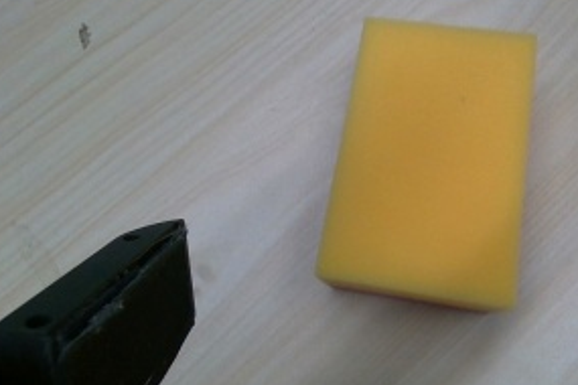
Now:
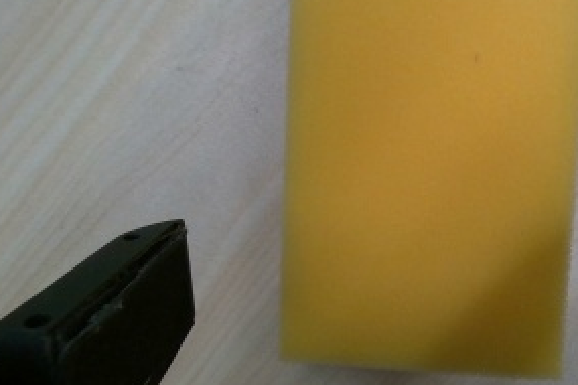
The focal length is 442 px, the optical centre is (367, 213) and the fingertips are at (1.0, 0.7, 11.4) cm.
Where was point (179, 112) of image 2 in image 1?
[266, 135]
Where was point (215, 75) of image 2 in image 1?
[295, 116]
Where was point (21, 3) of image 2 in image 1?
[182, 65]
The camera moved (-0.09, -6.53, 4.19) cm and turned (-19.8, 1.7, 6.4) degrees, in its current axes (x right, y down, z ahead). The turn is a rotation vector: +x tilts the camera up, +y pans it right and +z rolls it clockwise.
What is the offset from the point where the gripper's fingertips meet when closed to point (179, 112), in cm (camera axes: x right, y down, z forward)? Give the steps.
In image 1: (266, 135)
Lens distortion: small
With the camera's turn undone = (266, 135) rotated by (19.8, -1.7, -6.4) degrees = (219, -26)
Parallax in y = -26 - 112 = -138 px
Pixels from centre = -26 - 213 = -239 px
Depth = (focal length × move down - pixels from centre × move ahead) / parallax = (442 × (-6.53) - (-239) × 4.19) / (-138) = (-2886.26 - (-1001.41)) / (-138) = -1884.85 / (-138) = 13.7 cm
Right of the camera = (x - centre x) × depth / focal length = (179 - 367) × 13.7 / 442 = -5.8 cm
Down from the camera = (y - centre y) × depth / focal length = (112 - 213) × 13.7 / 442 = -3.1 cm
From the fingertips = (right, down, depth) - fingertips = (-5.8, -3.1, 13.7) - (1.0, 0.7, 11.4) = (-6.8, -3.8, 2.3) cm
Would the fingertips close on that exact spot? no
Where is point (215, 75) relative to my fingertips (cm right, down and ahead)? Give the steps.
In image 1: (295, 116)
Lens distortion: small
With the camera's turn undone = (295, 116) rotated by (19.8, -1.7, -6.4) degrees = (248, -54)
Parallax in y = -54 - 75 = -129 px
Pixels from centre = -54 - 213 = -267 px
Depth = (focal length × move down - pixels from centre × move ahead) / parallax = (442 × (-6.53) - (-267) × 4.19) / (-129) = (-2886.26 - (-1118.73)) / (-129) = -1767.53 / (-129) = 13.7 cm
Right of the camera = (x - centre x) × depth / focal length = (215 - 367) × 13.7 / 442 = -4.7 cm
Down from the camera = (y - centre y) × depth / focal length = (75 - 213) × 13.7 / 442 = -4.3 cm
From the fingertips = (right, down, depth) - fingertips = (-4.7, -4.3, 13.7) - (1.0, 0.7, 11.4) = (-5.7, -5.0, 2.3) cm
Would the fingertips close on that exact spot? no
